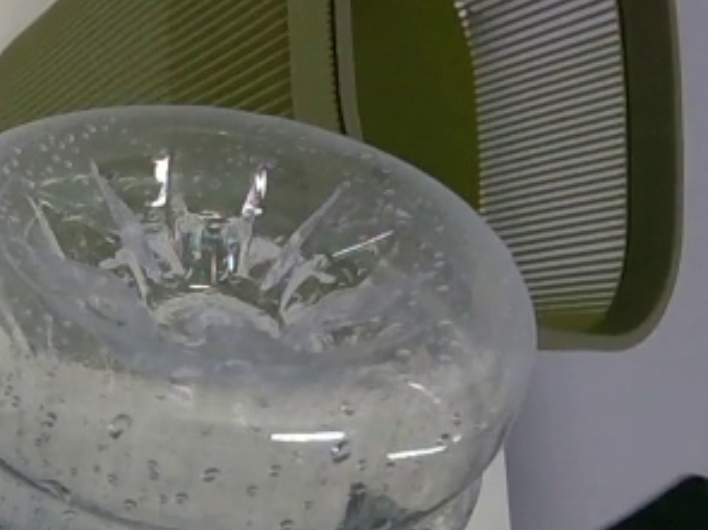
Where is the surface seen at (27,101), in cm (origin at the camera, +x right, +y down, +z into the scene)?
(-16.9, -8.5, 48.5)

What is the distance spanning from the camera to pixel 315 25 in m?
0.316

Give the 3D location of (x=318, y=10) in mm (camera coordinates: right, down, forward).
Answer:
(-13, -81, 317)

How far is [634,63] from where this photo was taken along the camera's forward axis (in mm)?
511

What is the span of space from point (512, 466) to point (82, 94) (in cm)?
64.4

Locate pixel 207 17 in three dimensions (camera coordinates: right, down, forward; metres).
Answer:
(-0.057, -0.093, 0.369)

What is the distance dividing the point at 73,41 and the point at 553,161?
254 millimetres

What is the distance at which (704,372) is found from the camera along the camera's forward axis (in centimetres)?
83.2

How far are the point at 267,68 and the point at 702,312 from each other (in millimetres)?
598

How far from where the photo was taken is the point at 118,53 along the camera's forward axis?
0.414 meters

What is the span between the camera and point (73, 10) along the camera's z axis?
1.530 feet

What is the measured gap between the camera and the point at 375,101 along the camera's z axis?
60.0 cm

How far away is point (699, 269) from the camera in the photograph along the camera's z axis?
83.6 cm

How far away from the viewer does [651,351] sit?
0.860 metres

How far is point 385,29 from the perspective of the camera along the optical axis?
58.6 cm
